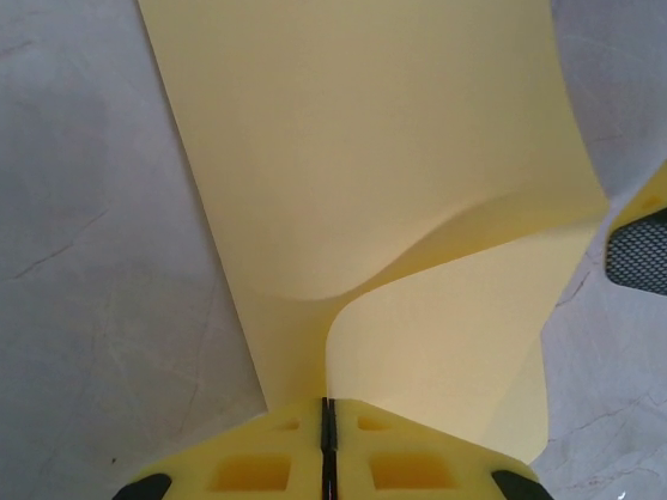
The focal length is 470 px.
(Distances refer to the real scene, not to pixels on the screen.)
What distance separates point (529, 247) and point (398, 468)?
94 mm

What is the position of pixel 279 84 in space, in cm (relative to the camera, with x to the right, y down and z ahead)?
(-1.0, -3.2, 8.9)

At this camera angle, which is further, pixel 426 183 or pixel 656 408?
pixel 656 408

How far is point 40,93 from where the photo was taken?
0.069 metres

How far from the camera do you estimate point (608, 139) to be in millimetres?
160

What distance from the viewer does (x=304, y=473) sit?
63mm

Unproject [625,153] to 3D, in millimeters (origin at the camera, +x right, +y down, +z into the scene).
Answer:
(104, -34, 168)

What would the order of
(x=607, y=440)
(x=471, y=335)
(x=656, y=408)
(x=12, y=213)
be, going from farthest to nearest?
1. (x=656, y=408)
2. (x=607, y=440)
3. (x=471, y=335)
4. (x=12, y=213)

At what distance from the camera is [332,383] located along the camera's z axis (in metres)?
0.109

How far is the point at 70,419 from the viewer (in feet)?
0.258

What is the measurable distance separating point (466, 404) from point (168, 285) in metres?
0.096

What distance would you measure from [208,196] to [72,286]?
0.027m

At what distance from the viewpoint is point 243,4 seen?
8.3cm

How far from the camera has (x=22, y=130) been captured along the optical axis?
68mm

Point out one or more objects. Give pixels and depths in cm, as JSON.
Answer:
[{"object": "thin yellow-orange sheet", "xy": [356, 136], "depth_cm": 10.1}]

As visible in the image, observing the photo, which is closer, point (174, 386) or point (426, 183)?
point (174, 386)

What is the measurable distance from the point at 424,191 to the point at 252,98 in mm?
49

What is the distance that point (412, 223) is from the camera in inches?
4.51
